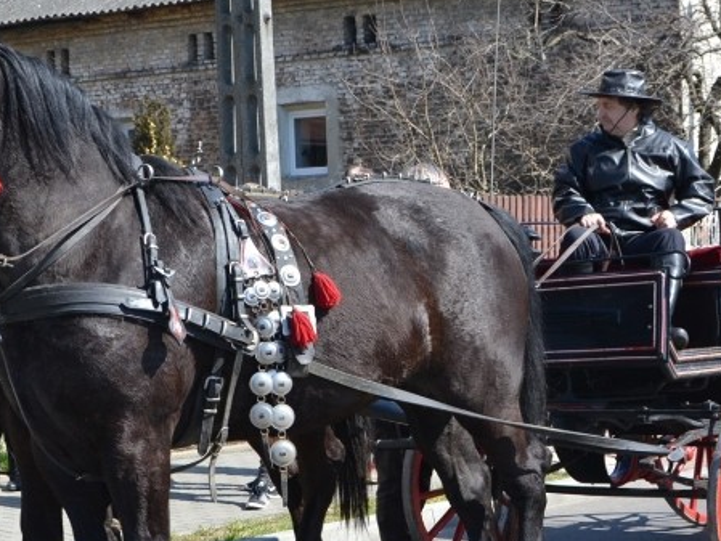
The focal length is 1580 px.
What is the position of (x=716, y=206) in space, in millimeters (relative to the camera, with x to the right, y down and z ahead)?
(1660, -299, 7309)

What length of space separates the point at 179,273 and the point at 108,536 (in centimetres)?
95

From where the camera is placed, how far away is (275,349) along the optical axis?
5.42m

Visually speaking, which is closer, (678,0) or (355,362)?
(355,362)

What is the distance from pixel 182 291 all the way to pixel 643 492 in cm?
278

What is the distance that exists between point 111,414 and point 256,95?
6.96m

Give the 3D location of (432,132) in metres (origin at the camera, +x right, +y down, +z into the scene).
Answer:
(0.97, -1.85, 21.21)

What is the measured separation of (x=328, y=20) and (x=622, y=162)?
64.0 feet

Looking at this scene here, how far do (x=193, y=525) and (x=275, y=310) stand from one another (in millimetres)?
4122

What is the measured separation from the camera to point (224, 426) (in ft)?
18.2

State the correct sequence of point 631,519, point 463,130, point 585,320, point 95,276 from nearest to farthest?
point 95,276, point 585,320, point 631,519, point 463,130

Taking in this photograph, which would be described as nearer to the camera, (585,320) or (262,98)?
(585,320)

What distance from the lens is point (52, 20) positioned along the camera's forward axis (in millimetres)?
28983

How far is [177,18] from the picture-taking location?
27871 mm

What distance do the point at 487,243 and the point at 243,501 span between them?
4245 millimetres

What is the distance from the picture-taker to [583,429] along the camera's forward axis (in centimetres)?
738

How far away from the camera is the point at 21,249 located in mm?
5205

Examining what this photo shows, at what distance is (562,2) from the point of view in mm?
22448

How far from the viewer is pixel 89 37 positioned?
29.1 meters

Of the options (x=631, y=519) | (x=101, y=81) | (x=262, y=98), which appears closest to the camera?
(x=631, y=519)

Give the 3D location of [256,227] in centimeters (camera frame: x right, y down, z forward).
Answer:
(-37, -16, 569)

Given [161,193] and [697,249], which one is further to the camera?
[697,249]

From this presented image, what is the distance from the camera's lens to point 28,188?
5239 mm
